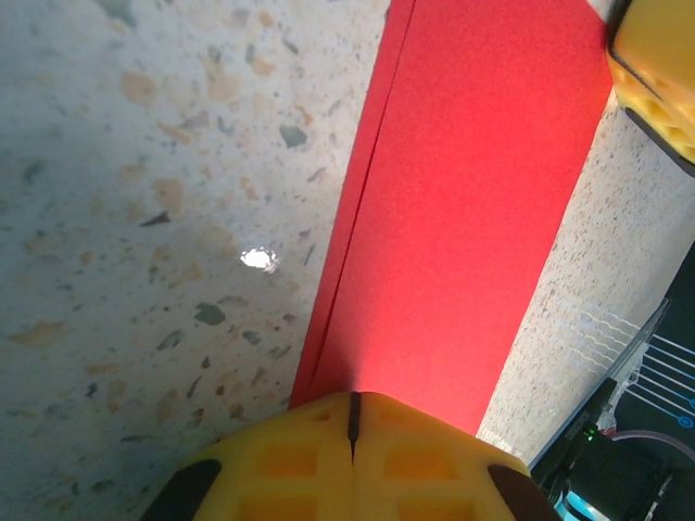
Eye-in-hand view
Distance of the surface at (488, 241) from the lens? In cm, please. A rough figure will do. 11
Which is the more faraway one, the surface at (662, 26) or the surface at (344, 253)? surface at (662, 26)
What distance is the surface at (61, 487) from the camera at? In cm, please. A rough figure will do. 5
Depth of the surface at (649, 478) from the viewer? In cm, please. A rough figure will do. 36
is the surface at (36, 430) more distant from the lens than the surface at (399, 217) No
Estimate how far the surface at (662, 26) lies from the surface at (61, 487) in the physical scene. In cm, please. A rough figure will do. 14
